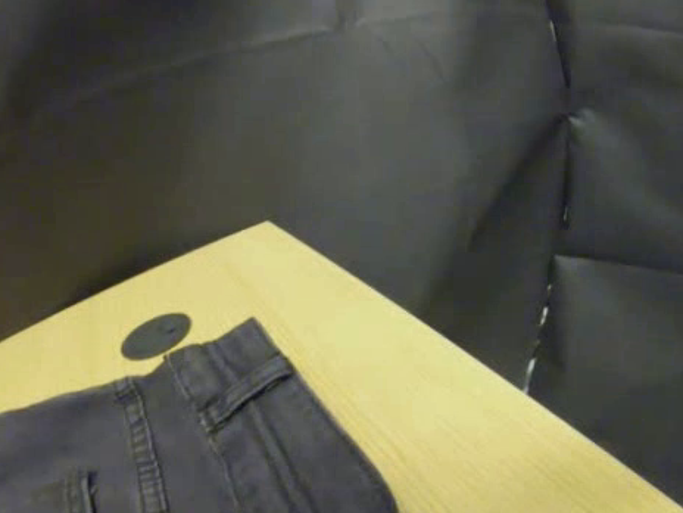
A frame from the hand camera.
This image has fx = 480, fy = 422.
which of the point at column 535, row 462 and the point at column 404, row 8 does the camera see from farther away point at column 404, row 8
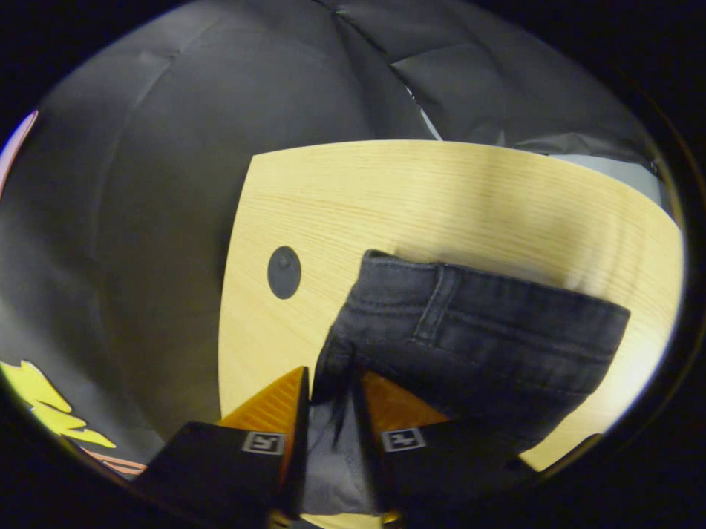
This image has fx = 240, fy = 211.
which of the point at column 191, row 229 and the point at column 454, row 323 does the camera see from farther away point at column 191, row 229
